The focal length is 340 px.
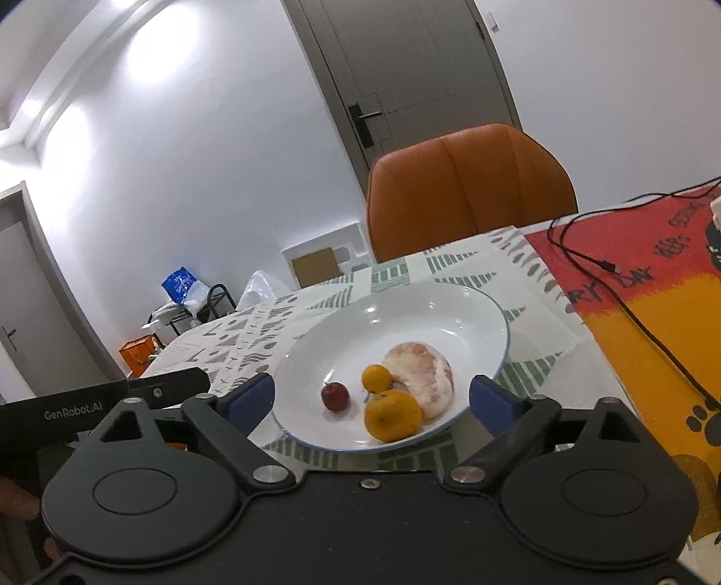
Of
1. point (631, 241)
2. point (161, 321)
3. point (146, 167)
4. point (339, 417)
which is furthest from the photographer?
point (161, 321)

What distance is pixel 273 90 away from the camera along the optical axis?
143.3 cm

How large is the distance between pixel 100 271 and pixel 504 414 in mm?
2848

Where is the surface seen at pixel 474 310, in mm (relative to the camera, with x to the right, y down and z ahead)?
(91, 12, 286)

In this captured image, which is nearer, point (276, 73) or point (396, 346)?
point (396, 346)

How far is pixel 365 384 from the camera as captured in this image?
273 millimetres

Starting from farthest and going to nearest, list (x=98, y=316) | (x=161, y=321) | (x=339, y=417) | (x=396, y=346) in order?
(x=98, y=316), (x=161, y=321), (x=396, y=346), (x=339, y=417)

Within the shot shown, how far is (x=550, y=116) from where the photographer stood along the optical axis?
1086mm

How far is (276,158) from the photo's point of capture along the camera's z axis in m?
1.60

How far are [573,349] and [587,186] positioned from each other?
115.7 cm

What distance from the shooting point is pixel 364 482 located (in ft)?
0.18

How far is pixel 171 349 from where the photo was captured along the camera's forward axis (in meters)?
0.58

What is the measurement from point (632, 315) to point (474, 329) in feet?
0.49

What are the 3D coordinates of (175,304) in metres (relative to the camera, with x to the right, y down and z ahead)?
(-1.241, 0.045, 1.887)

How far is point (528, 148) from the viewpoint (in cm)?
64.5

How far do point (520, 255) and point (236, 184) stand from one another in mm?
1694

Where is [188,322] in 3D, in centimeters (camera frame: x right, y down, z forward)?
(-118.4, 16.6, 196.0)

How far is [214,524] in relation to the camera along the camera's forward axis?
4.0 cm

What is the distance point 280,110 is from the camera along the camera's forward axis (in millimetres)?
1486

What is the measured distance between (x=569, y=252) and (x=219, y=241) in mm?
1888

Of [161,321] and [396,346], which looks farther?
[161,321]

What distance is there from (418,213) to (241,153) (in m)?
1.33
